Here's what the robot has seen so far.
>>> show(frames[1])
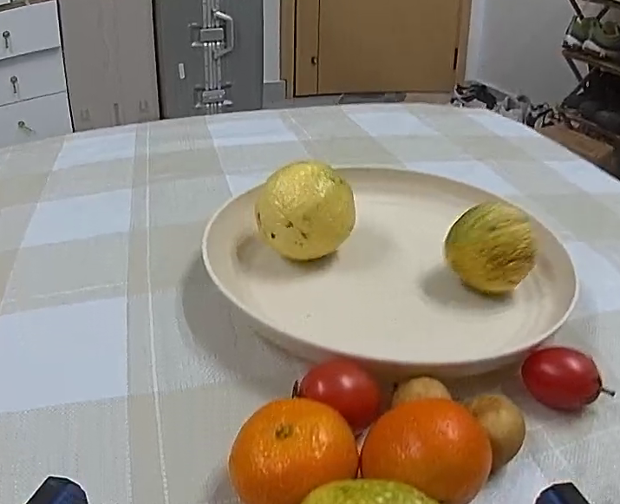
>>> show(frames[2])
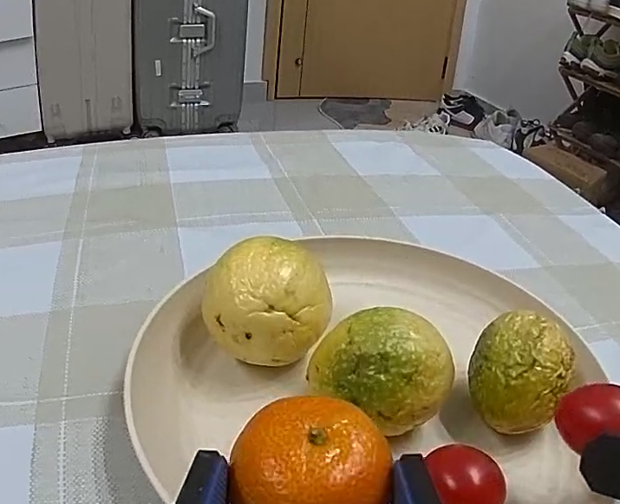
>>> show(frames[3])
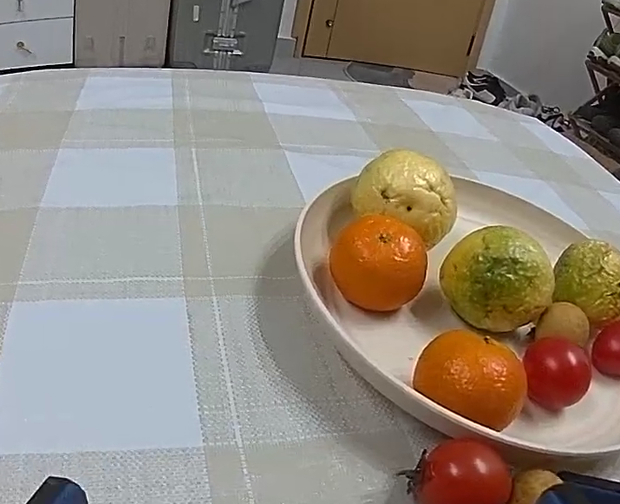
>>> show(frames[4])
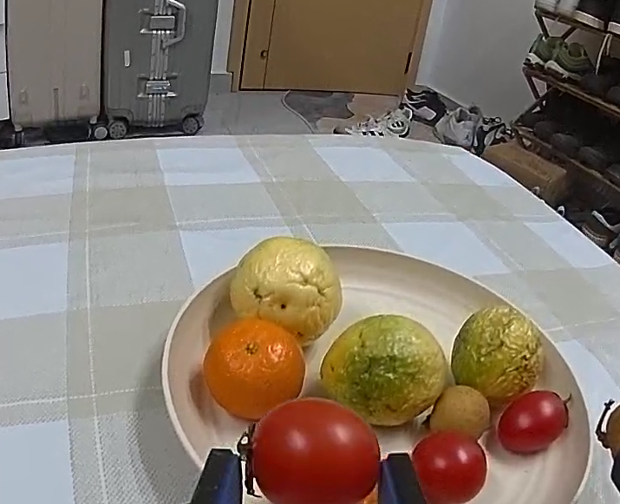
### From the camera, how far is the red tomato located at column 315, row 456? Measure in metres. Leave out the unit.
0.108

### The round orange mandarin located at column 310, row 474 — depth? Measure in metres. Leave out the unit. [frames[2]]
0.107

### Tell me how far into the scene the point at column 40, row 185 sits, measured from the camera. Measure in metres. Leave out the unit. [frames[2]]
0.373

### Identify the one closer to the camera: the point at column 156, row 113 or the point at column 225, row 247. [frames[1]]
point at column 225, row 247

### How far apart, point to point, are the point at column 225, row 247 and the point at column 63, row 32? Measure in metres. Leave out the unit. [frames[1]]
1.540

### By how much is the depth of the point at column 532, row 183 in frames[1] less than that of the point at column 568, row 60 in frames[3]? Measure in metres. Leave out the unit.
1.541

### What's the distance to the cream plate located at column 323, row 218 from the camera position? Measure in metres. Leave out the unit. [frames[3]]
0.260

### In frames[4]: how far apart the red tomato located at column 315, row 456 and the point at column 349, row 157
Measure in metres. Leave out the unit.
0.424

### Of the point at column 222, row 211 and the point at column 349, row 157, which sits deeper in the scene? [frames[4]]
point at column 349, row 157

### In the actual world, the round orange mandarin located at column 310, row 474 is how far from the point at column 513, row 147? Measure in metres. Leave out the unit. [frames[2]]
1.922

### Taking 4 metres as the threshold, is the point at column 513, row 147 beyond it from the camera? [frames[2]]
nope

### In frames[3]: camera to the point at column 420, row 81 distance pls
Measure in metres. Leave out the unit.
2.309

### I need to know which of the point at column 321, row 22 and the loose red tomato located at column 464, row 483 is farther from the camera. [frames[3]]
point at column 321, row 22

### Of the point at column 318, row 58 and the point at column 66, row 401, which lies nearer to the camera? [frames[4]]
point at column 66, row 401

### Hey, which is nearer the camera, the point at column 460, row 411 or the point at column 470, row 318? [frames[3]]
point at column 460, row 411

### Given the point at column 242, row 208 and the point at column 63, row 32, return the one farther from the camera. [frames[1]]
point at column 63, row 32

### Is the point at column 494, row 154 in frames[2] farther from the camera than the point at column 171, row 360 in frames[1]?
yep

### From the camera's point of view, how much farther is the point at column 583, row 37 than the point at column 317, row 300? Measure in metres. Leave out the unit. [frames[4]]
1.310

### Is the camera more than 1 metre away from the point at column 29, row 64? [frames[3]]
yep

